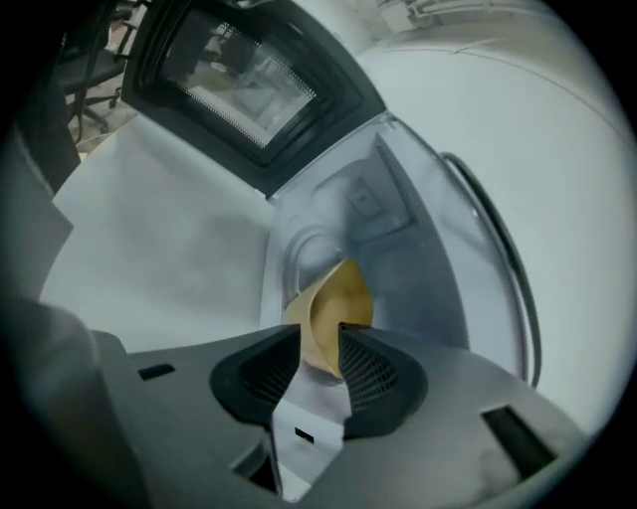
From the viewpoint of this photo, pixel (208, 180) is 18.4 cm away.
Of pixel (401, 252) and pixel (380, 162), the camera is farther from pixel (401, 252).
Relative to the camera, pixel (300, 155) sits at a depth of 19.8 cm.
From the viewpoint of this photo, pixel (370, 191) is 27.6 cm away.
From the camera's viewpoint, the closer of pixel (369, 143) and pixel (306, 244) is pixel (369, 143).
